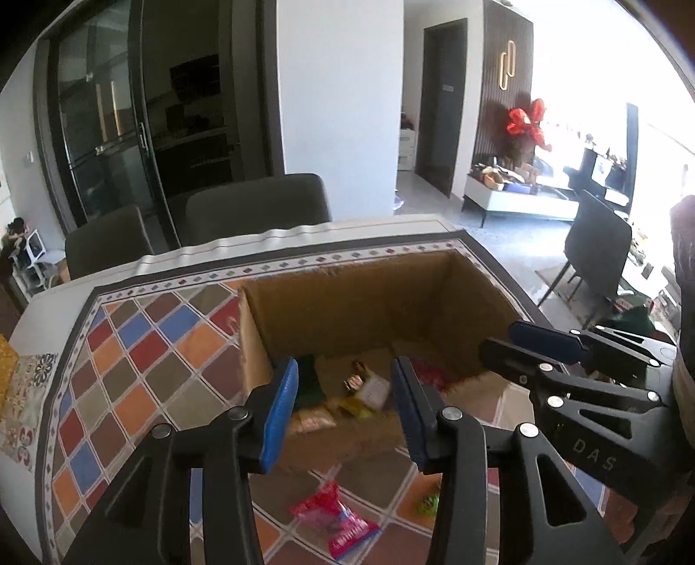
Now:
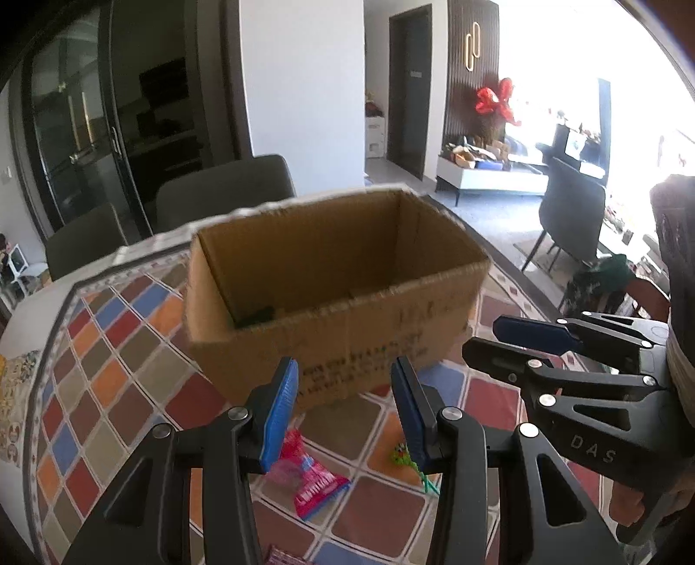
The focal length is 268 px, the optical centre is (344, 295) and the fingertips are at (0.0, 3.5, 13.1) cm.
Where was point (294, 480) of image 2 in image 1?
[330, 526]
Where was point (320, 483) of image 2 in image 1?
[354, 530]
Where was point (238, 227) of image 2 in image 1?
[287, 281]
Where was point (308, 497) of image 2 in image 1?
[343, 542]
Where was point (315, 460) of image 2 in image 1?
[351, 510]
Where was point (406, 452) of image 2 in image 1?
[434, 505]
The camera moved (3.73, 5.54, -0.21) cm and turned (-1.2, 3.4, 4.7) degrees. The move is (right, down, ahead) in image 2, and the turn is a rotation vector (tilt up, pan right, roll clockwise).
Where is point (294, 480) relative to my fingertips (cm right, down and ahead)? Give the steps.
In image 1: (330, 526)
Lens distortion: too large to triangulate
Estimated depth ≈ 18.4 cm
Right of the camera ≈ -4.2 cm
Down from the camera ≈ 15.6 cm
Offset = (right, down, depth) - fingertips = (-4.2, 15.6, 18.4) - (0.0, 3.5, 13.1) = (-4.2, 12.1, 5.3) cm
Between the fingers? no
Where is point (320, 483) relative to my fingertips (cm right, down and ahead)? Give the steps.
In image 1: (354, 530)
Lens distortion: too large to triangulate
Estimated depth ≈ 18.6 cm
Right of the camera ≈ -2.0 cm
Down from the camera ≈ 16.0 cm
Offset = (right, down, depth) - fingertips = (-2.0, 16.0, 18.6) - (0.0, 3.5, 13.1) = (-2.0, 12.5, 5.5) cm
Between the fingers? no
